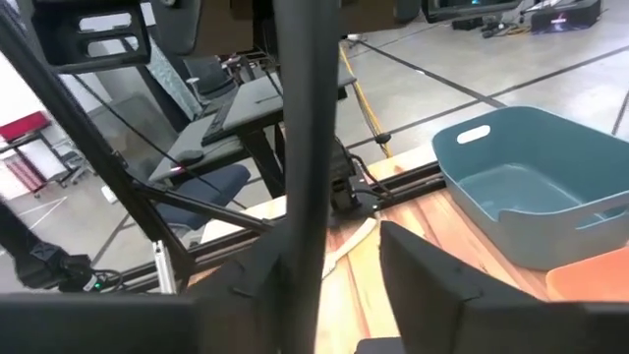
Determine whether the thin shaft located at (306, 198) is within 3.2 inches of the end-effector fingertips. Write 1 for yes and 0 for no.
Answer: 1
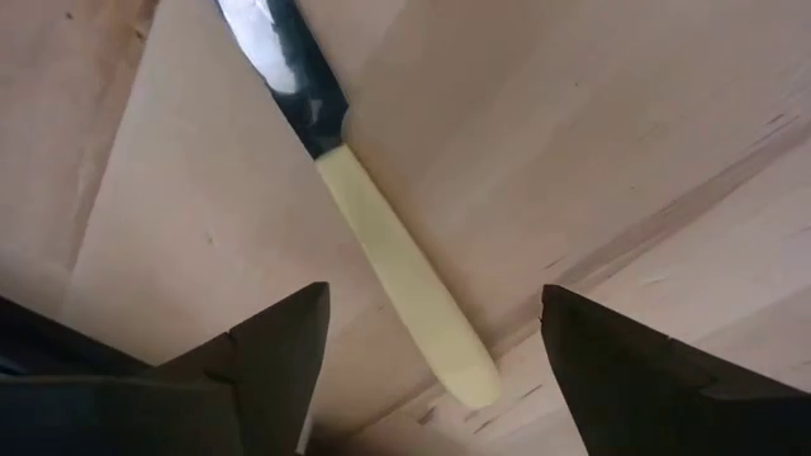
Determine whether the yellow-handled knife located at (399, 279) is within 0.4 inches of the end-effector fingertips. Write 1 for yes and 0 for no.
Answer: 0
